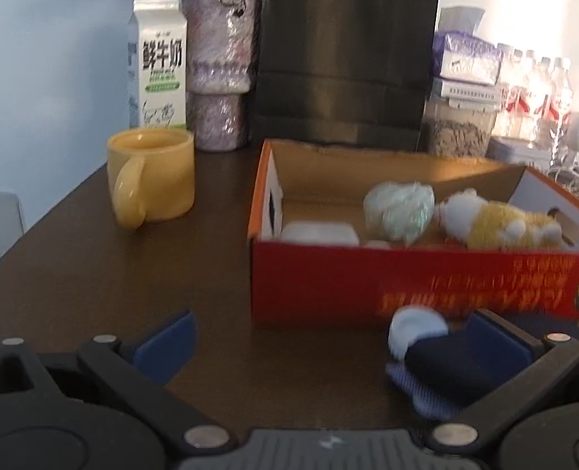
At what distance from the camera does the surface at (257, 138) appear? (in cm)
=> 63.8cm, roughly.
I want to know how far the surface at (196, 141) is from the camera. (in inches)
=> Around 25.4in.
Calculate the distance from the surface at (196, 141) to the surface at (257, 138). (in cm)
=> Somewhere around 9.9cm.
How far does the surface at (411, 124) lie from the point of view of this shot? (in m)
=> Estimated at 0.610m.
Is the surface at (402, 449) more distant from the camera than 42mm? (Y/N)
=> Y
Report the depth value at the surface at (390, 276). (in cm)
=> Roughly 27.0cm.
